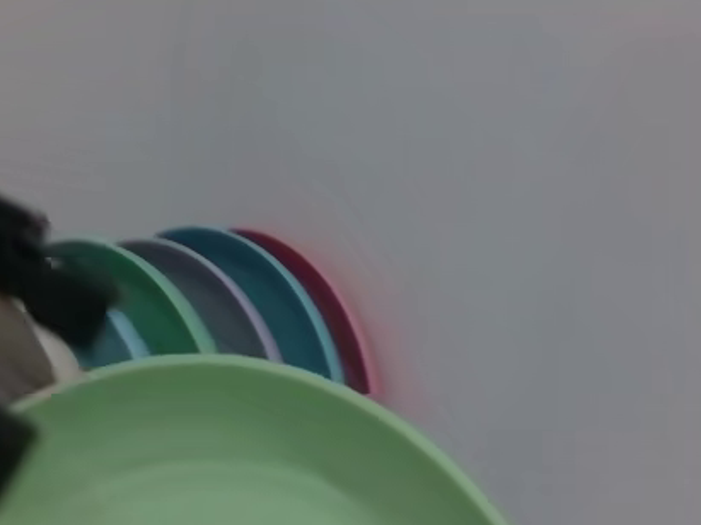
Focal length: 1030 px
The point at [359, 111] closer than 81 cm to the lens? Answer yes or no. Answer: yes
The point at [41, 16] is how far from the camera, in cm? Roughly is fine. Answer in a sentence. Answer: The point at [41, 16] has a depth from the camera of 60 cm.
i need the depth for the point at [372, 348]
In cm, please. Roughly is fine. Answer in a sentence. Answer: The depth of the point at [372, 348] is 50 cm.
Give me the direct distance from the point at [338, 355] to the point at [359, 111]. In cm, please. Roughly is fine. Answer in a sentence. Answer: Going straight from the point at [338, 355] to the point at [359, 111] covers 12 cm.
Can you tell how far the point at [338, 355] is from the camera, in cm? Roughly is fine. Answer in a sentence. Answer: The distance between the lens and the point at [338, 355] is 47 cm.
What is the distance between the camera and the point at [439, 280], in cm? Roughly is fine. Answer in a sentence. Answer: The depth at the point at [439, 280] is 47 cm.
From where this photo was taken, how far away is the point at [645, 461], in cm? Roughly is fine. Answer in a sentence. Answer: The point at [645, 461] lies at roughly 42 cm from the camera.
